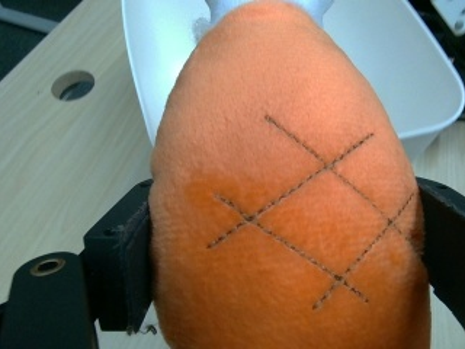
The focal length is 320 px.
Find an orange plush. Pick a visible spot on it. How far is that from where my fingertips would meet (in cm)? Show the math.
Where the fingertips would meet: at (288, 192), depth ~ 11.2 cm
Orange plush: at (286, 211), depth ~ 6.7 cm
Forward = object depth - fingertip depth = 6.7 - 11.2 = -4.5 cm
Right of the fingertips ~ -0.5 cm
Down from the fingertips ~ 0.1 cm
Distance = sqrt(forward**2 + right**2 + down**2) = sqrt((-4.5)**2 + (-0.5)**2 + 0.1**2) = 4.5 cm
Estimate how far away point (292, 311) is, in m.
0.065
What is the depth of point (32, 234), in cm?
28.3
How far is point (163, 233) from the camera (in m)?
0.072
